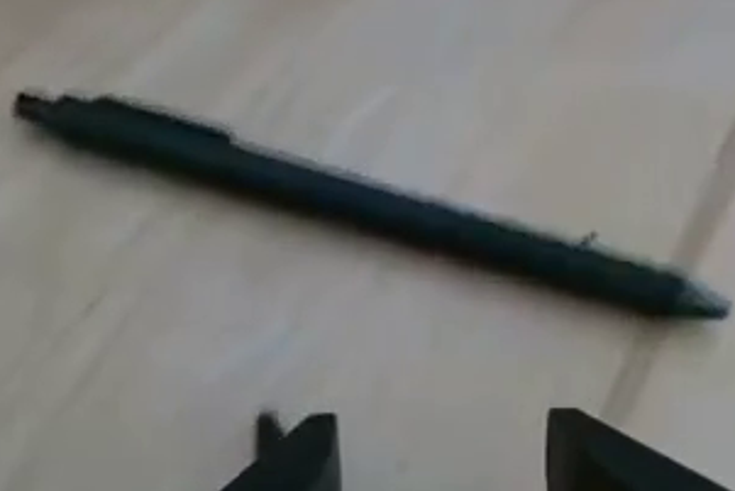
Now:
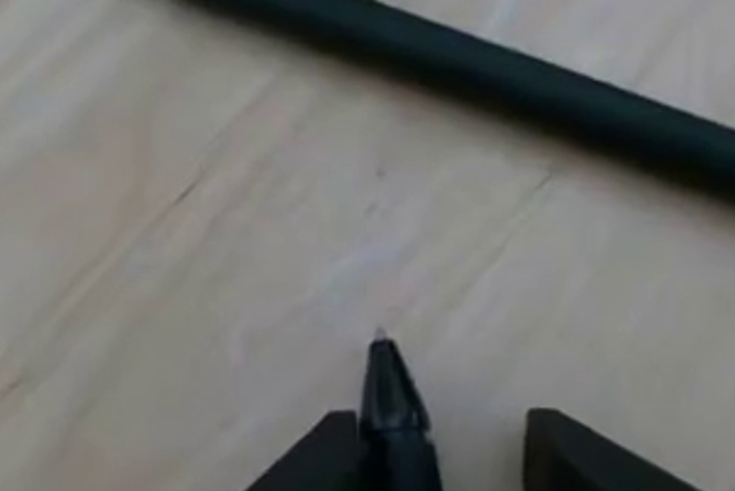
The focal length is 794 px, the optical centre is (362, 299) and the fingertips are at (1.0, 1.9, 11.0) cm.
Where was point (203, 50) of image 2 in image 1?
[92, 188]
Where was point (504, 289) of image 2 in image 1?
[360, 365]
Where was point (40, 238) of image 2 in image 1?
out of view
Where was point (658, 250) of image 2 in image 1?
[476, 323]
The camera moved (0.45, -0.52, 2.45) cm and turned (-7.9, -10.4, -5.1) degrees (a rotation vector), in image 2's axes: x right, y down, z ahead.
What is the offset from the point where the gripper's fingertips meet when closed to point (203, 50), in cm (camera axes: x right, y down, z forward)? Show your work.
Same point in image 1: (92, 188)
Lens distortion: small
Corrected for the turn = (92, 188) rotated by (7.9, 10.4, 5.1) degrees = (255, 63)
Disparity in x = 255 - 203 = 52 px
Pixels from centre = 255 - 362 = -107 px
Depth = (focal length * move right - pixels from centre * move ahead) / disparity = (794 * 0.45 - (-107) * 2.45) / 52 = (357.3 - (-262.15)) / 52 = 619.45 / 52 = 11.9 cm
Right of the camera = (x - centre x) * depth / focal length = (203 - 362) * 11.9 / 794 = -2.4 cm
Down from the camera = (y - centre y) * depth / focal length = (50 - 299) * 11.9 / 794 = -3.7 cm
From the fingertips = (right, down, depth) - fingertips = (-2.4, -3.7, 11.9) - (1.0, 1.9, 11.0) = (-3.4, -5.6, 0.9) cm
Between the fingers? no
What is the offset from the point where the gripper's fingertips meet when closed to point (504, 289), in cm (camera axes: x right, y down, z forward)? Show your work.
Same point in image 1: (360, 365)
Lens distortion: small
Corrected for the turn = (360, 365) rotated by (7.9, 10.4, 5.1) degrees = (504, 261)
Disparity in y = 261 - 289 = -28 px
Pixels from centre = 261 - 299 = -38 px
Depth = (focal length * move down - pixels from centre * move ahead) / disparity = (794 * (-0.52) - (-38) * 2.45) / (-28) = (-412.88 - (-93.1)) / (-28) = -319.78 / (-28) = 11.4 cm
Right of the camera = (x - centre x) * depth / focal length = (504 - 362) * 11.4 / 794 = 2.0 cm
Down from the camera = (y - centre y) * depth / focal length = (289 - 299) * 11.4 / 794 = -0.1 cm
From the fingertips = (right, down, depth) - fingertips = (2.0, -0.1, 11.4) - (1.0, 1.9, 11.0) = (1.0, -2.0, 0.4) cm
Between the fingers? maybe
